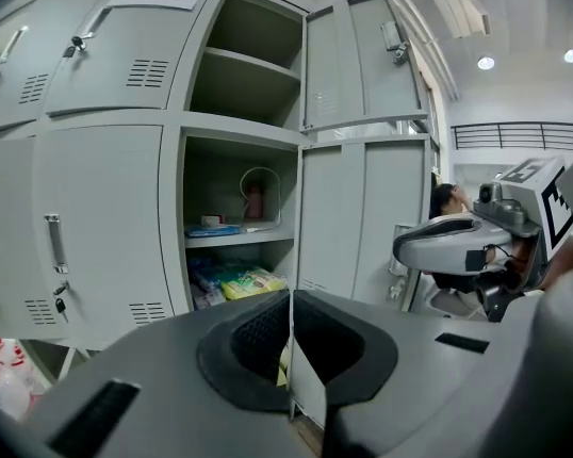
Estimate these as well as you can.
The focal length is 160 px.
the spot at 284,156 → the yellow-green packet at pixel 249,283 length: 41cm
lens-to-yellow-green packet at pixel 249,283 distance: 46cm
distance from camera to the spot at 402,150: 22cm
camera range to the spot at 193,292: 42cm
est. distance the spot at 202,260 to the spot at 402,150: 65cm
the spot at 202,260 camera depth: 55cm
